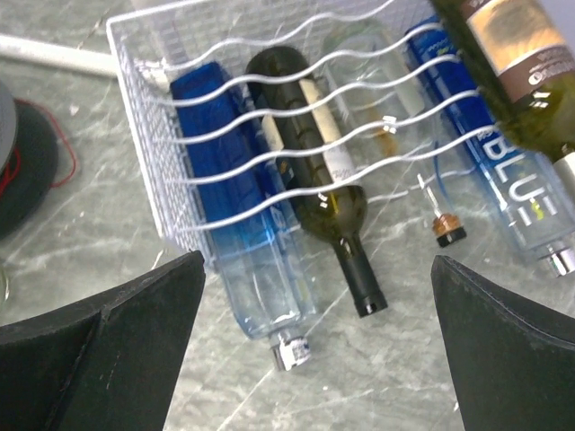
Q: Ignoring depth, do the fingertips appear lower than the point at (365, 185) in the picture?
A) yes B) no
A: A) yes
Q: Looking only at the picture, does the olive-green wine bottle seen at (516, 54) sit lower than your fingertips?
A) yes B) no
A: B) no
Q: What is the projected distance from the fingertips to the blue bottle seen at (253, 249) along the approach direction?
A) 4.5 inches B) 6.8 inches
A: A) 4.5 inches
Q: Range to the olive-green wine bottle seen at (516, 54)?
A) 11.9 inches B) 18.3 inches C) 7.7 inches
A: A) 11.9 inches
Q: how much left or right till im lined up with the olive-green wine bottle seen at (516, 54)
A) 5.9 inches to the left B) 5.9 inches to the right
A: B) 5.9 inches to the right
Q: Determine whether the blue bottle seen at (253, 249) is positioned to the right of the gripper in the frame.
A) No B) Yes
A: A) No
